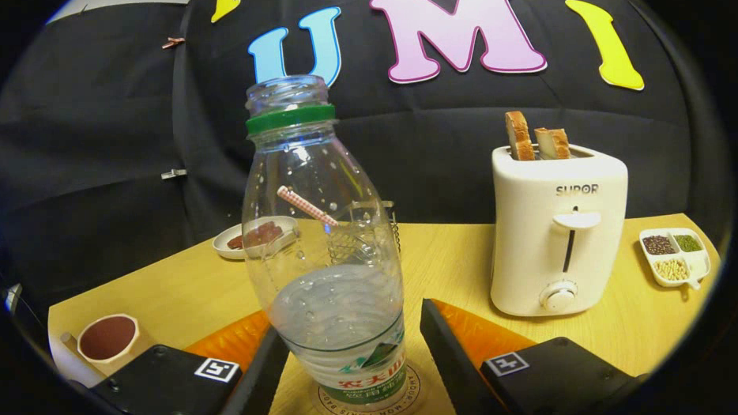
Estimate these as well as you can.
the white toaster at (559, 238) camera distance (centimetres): 14.7
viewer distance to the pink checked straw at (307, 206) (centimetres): 7.8
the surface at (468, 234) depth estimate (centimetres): 37.0
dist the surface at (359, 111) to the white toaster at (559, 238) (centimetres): 50.3
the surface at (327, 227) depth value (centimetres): 8.0
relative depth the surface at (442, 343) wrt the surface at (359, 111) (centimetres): -43.9
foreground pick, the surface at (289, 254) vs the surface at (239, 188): surface at (289, 254)
